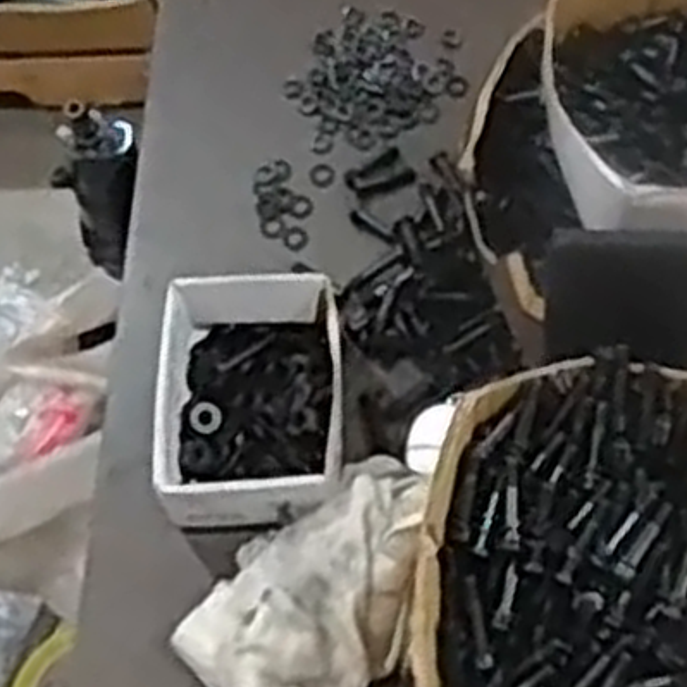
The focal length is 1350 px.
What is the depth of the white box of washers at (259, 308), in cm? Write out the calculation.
Endpoints: (247, 275), (247, 527)
Physical span ~ 13.3 cm
Span in the image = 527 - 275 = 252 px
Distance = focal length * physical span / span in the image = 1350 * 13.3 / 252 = 71.2 cm
